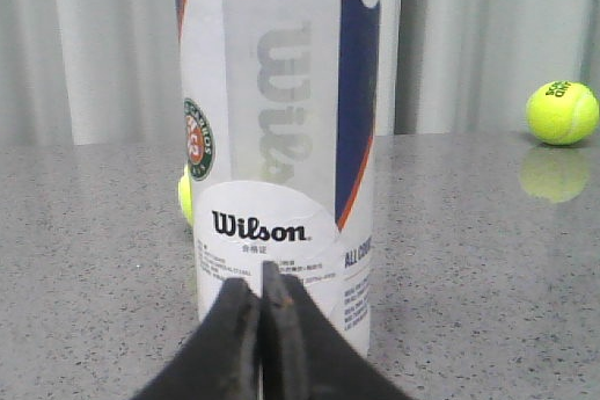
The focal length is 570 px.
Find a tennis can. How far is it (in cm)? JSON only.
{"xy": [280, 129], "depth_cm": 18.9}
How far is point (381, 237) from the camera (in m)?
0.40
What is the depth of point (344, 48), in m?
0.18
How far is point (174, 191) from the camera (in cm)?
50.3
